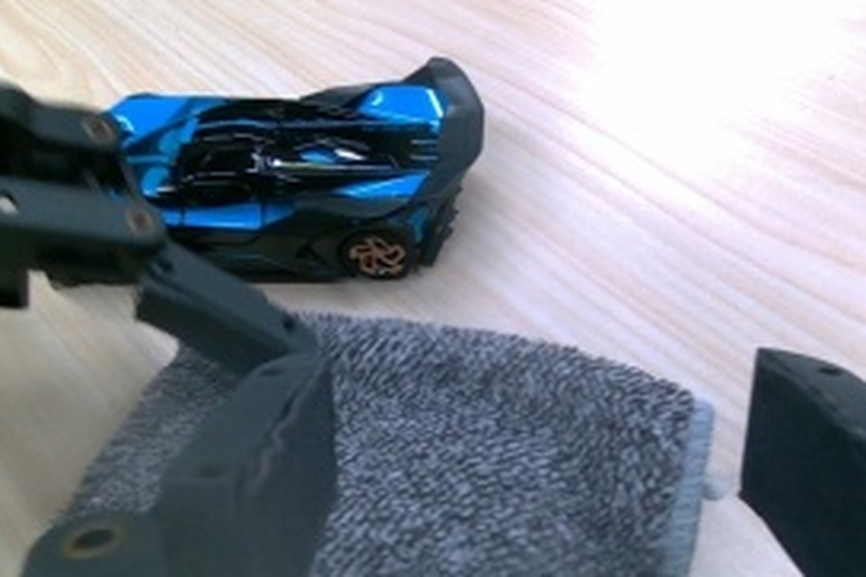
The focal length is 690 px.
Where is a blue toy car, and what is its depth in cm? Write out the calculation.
Location: (316, 176)
Endpoints: (295, 101), (316, 278)
Size in pixels = sqrt((316 - 295)^2 + (278 - 101)^2) = 178 px
Real size ≈ 5.7 cm
Depth = focal length * real size / size in pixels = 690 * 5.7 / 178 = 22.1 cm
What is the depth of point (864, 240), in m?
0.215
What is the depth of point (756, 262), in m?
0.213
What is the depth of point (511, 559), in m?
0.147
